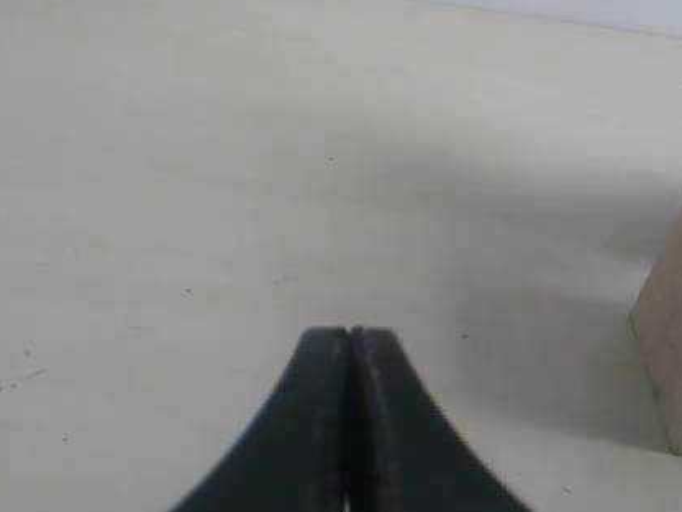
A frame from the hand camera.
range the surface at (317, 33) to the surface at (538, 376) ... 33.5 cm.
depth excess of the surface at (215, 164) over the surface at (518, 417) ... 11.1 cm.
the surface at (172, 299) z-depth ... 36.7 cm.
the surface at (538, 376) distance to camera ... 35.4 cm.
the surface at (297, 156) camera depth ... 46.2 cm.
straight-line distance the surface at (297, 156) to the surface at (518, 417) ... 20.0 cm.
